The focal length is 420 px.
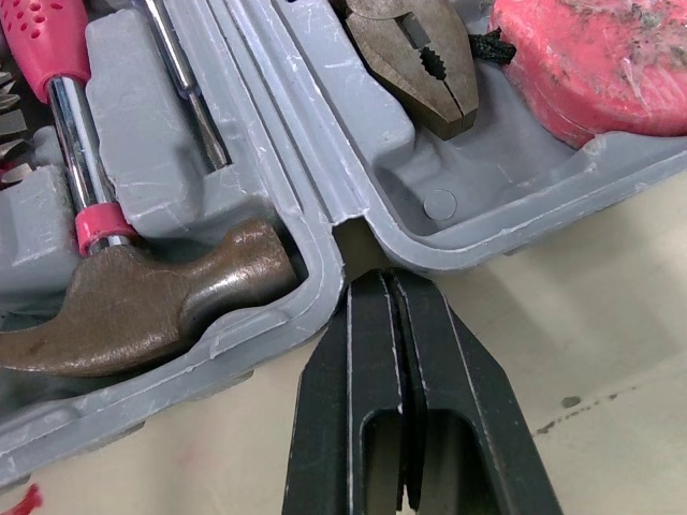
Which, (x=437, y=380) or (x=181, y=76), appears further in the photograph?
(x=181, y=76)

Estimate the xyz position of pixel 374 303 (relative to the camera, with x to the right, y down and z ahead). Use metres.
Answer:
(0.006, 0.009, 0.083)

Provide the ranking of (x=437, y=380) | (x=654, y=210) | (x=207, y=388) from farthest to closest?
1. (x=654, y=210)
2. (x=207, y=388)
3. (x=437, y=380)

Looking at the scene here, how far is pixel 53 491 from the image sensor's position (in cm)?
9.6

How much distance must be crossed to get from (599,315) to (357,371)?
7.2 centimetres

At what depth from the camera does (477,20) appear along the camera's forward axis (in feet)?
0.38

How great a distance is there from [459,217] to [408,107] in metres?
0.03

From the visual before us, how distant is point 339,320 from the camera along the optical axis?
0.08 metres

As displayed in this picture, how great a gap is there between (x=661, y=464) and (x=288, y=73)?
0.13 metres

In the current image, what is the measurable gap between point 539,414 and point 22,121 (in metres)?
0.15

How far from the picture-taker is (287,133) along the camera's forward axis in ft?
0.32

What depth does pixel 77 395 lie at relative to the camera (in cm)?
9.2

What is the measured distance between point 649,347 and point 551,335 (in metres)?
0.02

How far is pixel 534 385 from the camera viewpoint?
9.8cm

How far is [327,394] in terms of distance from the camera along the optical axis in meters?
0.06

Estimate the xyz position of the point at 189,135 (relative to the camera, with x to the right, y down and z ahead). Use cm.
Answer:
(-3.8, -3.0, 10.4)

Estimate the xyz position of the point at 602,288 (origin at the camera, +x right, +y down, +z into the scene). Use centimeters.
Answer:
(6.5, 0.8, 10.4)

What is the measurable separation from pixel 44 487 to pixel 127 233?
0.202ft

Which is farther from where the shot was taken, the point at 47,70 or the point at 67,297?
the point at 47,70

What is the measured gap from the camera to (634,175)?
8.5 cm

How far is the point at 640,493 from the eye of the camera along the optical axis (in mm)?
90

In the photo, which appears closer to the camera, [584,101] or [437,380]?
[437,380]

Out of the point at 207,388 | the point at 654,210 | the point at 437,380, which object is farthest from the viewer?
the point at 654,210
